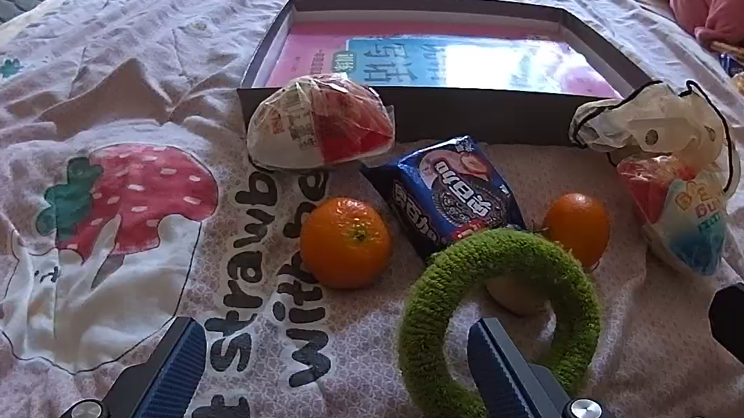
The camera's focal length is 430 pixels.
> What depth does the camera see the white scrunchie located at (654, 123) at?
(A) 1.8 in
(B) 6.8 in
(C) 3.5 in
B
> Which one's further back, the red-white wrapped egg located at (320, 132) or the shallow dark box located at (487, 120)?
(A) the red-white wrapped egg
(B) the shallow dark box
B
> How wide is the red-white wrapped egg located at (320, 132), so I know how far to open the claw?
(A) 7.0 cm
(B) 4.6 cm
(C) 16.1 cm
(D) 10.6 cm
B
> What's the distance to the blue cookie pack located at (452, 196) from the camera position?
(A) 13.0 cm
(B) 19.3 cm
B
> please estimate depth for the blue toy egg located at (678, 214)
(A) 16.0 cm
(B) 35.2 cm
A
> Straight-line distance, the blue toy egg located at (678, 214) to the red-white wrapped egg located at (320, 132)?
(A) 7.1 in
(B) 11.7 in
A
